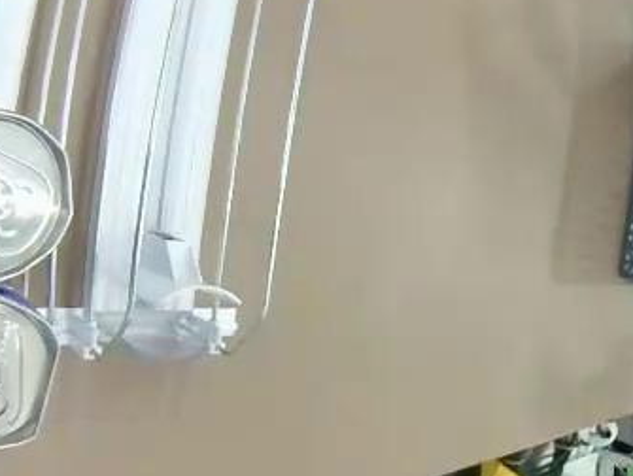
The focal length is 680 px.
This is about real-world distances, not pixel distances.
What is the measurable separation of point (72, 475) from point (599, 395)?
0.612 metres

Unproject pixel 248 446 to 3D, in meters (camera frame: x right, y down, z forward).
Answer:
(-0.047, 0.137, 0.437)

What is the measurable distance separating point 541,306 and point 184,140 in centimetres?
40.2

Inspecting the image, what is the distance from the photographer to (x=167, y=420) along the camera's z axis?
39.7 centimetres

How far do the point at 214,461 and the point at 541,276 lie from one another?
0.360 m

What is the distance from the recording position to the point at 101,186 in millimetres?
348

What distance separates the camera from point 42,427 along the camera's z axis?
0.349 m

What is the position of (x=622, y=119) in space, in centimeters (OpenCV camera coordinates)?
(32.7, -13.5, 68.2)

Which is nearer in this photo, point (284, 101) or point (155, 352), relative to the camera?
point (155, 352)

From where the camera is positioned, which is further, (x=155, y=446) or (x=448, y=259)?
(x=448, y=259)

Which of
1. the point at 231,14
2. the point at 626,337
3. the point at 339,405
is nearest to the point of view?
the point at 231,14

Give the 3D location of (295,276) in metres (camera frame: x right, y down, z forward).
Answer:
(-0.014, 0.025, 0.445)

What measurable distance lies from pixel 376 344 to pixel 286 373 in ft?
0.270

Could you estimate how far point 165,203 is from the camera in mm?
373

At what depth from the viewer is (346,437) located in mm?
491

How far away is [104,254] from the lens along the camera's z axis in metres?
0.354

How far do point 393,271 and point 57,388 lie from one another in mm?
254

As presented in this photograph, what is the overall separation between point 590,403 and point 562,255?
0.211 m

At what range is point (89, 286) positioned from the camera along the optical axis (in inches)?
13.84

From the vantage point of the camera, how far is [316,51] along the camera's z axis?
42.8cm

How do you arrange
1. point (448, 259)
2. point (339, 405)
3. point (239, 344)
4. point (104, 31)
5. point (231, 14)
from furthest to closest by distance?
point (448, 259)
point (339, 405)
point (239, 344)
point (231, 14)
point (104, 31)

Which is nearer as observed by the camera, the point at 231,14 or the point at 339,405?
the point at 231,14

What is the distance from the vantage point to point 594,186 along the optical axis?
2.165ft
